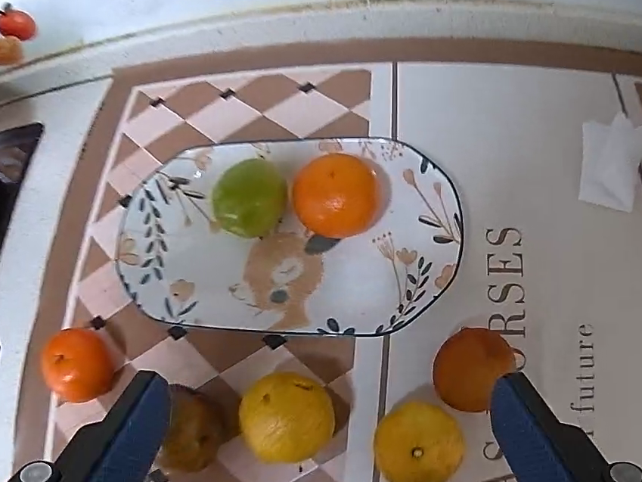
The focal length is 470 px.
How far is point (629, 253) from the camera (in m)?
0.320
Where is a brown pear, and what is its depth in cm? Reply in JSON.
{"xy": [194, 430], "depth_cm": 27.9}
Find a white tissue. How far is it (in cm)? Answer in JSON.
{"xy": [608, 160], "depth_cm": 33.1}
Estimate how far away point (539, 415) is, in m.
0.090
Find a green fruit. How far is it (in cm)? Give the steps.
Pixel: (249, 197)
Edges: (231, 234), (268, 160)
Span in pixels = √((268 − 231)² + (234 − 160)²) = 83 px
True span ≈ 6.1 cm
Depth = focal length × true span / span in pixels = 470 × 6.1 / 83 = 34.5 cm
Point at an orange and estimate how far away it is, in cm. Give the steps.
Pixel: (336, 195)
Edges: (289, 195), (386, 195)
Span in pixels = 386 − 289 = 97 px
True span ≈ 6.9 cm
Depth = focal length × true span / span in pixels = 470 × 6.9 / 97 = 33.4 cm
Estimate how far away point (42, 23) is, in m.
0.423
